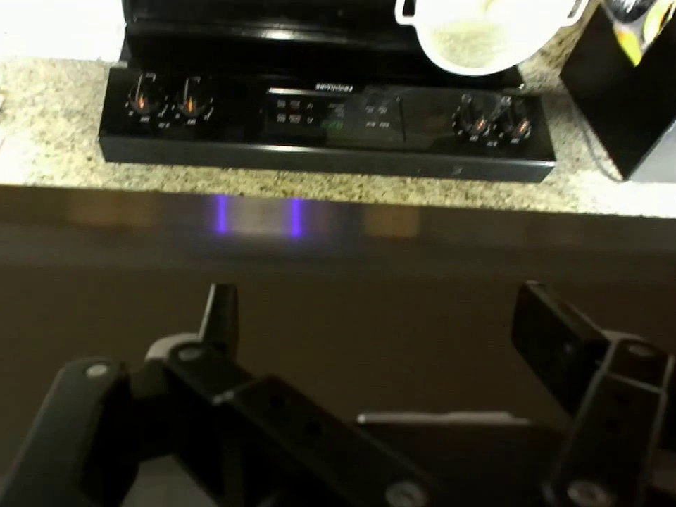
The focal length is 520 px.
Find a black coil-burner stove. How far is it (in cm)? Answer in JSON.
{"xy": [287, 99], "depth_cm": 87.2}
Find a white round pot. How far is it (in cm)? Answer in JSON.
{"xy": [481, 36], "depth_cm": 88.8}
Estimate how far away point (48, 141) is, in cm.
88.6
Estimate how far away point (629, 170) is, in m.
0.945
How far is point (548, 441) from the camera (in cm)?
9.2
